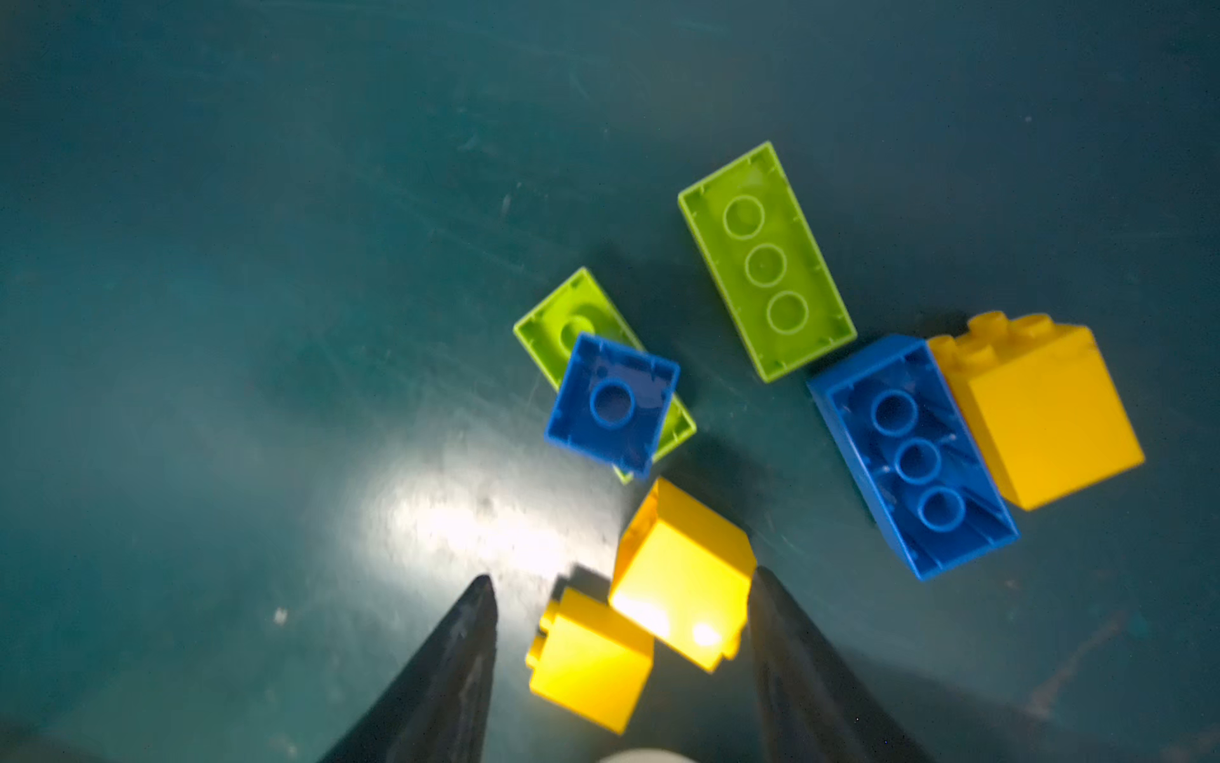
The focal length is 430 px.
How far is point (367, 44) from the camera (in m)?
0.154
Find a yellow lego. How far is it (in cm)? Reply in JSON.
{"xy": [1027, 377], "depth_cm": 11.5}
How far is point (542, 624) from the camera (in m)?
0.160
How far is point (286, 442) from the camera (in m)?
0.176
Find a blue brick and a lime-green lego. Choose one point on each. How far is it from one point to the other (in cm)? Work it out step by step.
Blue brick: pixel (616, 390), depth ~ 12.8 cm
Lime-green lego: pixel (743, 213), depth ~ 13.7 cm
Difference across the image ~ 6.6 cm
Depth difference = 13.7 - 12.8 = 0.9 cm
Distance = sqrt(difference across the image**2 + depth difference**2) = sqrt(6.6**2 + 0.9**2) = 6.7 cm
